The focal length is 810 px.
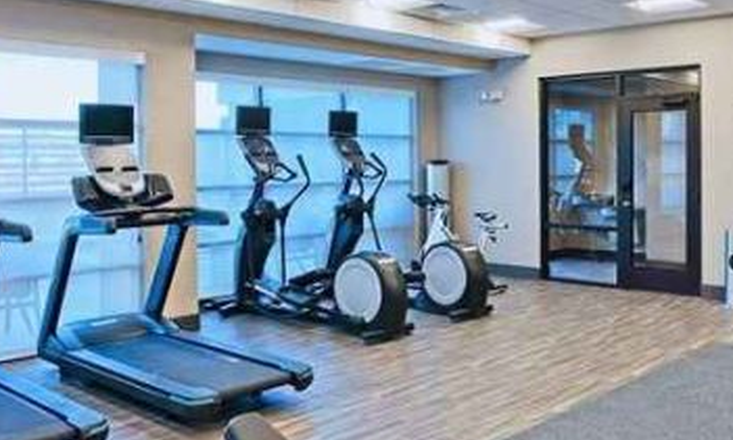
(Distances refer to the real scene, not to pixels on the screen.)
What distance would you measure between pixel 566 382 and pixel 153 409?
2.72m

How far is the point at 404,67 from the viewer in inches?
397

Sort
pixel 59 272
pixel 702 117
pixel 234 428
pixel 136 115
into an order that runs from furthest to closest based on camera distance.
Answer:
1. pixel 702 117
2. pixel 136 115
3. pixel 59 272
4. pixel 234 428

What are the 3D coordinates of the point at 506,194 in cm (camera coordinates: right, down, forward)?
(183, -33, 1046)

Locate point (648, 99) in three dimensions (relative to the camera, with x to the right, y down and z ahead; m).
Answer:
(3.19, -1.37, 8.95)

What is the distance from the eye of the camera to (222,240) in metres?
8.92

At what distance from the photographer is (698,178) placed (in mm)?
8645

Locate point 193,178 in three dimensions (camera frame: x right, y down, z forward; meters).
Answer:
(-1.54, -0.39, 7.42)

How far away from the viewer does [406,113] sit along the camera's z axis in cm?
1097

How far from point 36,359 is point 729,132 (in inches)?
273

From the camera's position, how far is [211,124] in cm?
880

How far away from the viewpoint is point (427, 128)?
36.1 ft

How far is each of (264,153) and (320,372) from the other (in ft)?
7.81

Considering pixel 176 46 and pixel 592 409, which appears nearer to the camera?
pixel 592 409

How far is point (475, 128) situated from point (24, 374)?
21.4 feet

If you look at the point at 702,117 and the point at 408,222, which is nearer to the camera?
the point at 702,117

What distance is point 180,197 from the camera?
24.0 ft

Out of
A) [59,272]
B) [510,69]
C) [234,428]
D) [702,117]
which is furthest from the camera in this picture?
[510,69]

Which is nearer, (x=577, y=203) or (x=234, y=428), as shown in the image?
(x=234, y=428)

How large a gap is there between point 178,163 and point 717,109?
5.54 m

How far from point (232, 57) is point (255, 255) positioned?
223 cm

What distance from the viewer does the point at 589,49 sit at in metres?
9.41

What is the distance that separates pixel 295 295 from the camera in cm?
786
